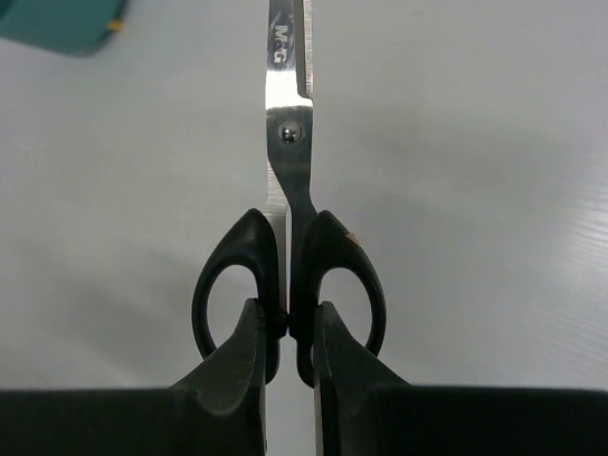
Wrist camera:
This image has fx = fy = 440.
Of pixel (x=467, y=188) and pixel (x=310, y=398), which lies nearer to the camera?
pixel (x=467, y=188)
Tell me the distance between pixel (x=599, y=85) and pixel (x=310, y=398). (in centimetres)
~27.9 centimetres
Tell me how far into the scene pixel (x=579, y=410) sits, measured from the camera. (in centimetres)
~3.3 centimetres
